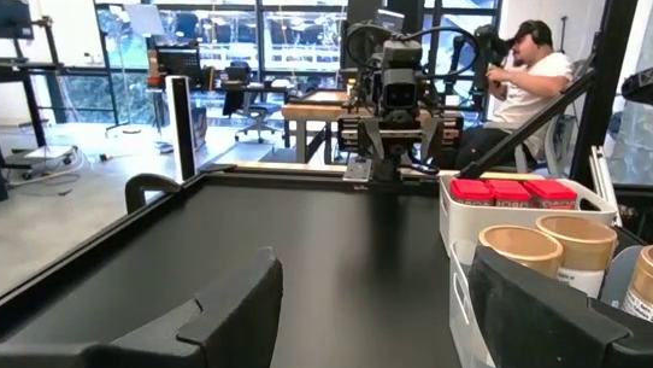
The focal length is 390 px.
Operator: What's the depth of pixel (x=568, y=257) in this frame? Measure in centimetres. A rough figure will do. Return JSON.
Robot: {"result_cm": 29}
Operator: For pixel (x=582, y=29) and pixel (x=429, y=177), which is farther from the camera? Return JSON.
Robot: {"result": "pixel (x=582, y=29)"}
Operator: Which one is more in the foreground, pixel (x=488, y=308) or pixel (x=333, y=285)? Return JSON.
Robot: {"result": "pixel (x=488, y=308)"}
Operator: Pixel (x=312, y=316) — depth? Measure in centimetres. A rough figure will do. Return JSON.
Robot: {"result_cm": 33}
